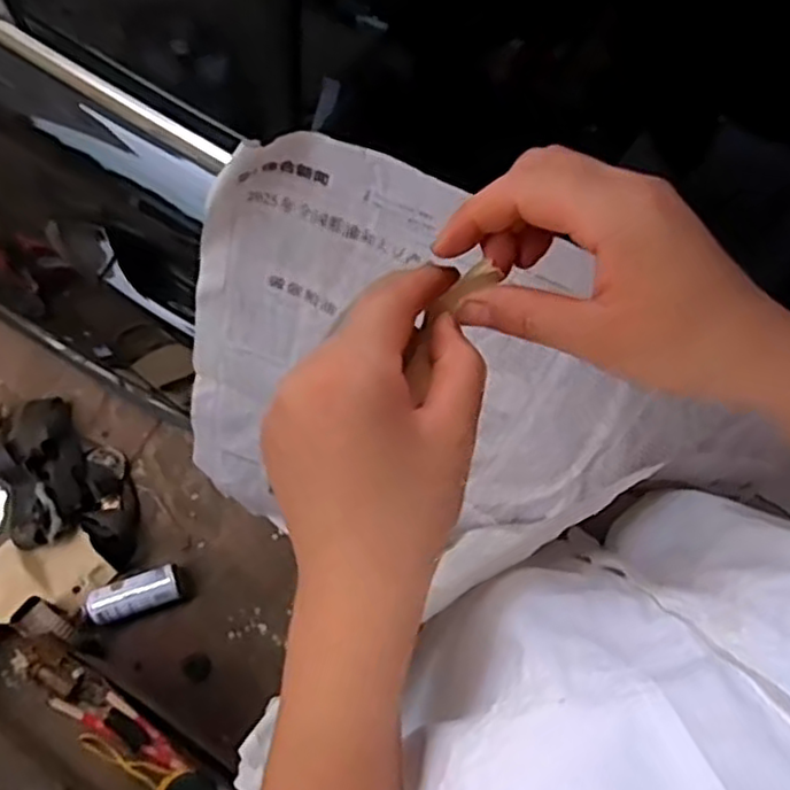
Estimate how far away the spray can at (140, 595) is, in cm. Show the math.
Edges: (83, 612), (180, 579)
True span ≈ 18.5 cm
Span in pixels = √((180 - 83)² + (612 - 579)²) = 102 px
Focal length ≈ 790 px
Distance = focal length × true span / span in pixels = 790 × 18.5 / 102 = 143.3 cm
